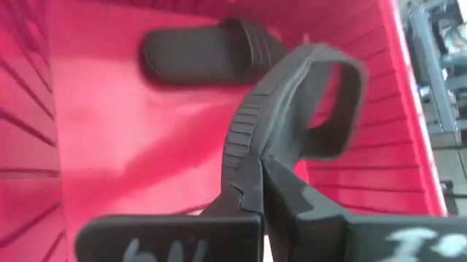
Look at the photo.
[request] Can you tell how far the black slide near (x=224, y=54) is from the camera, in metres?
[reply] approx. 0.391 metres
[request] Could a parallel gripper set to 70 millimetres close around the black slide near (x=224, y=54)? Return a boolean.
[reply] false
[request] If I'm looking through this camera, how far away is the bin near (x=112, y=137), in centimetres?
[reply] approx. 31.2 centimetres
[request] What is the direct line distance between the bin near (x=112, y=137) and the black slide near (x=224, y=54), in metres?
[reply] approx. 0.214 metres
